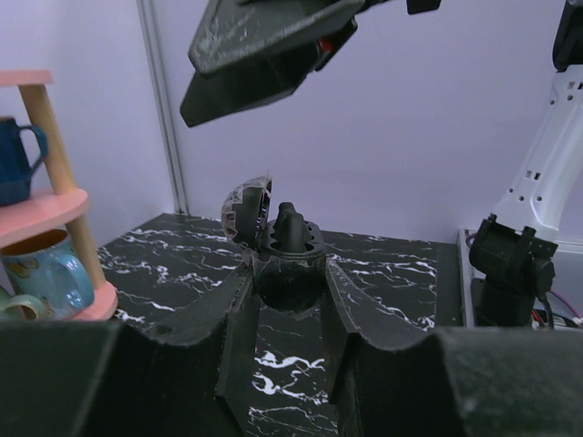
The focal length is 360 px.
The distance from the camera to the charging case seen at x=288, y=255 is 111 millimeters.
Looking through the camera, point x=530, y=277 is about 411 millimeters away.
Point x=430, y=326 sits 503 millimeters from the camera.
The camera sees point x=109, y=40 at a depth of 758 millimeters.
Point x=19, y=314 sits 451 millimeters from the camera.
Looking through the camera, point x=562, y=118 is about 385 millimeters away.
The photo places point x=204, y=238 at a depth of 805 millimeters.
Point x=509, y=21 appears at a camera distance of 604 millimeters.
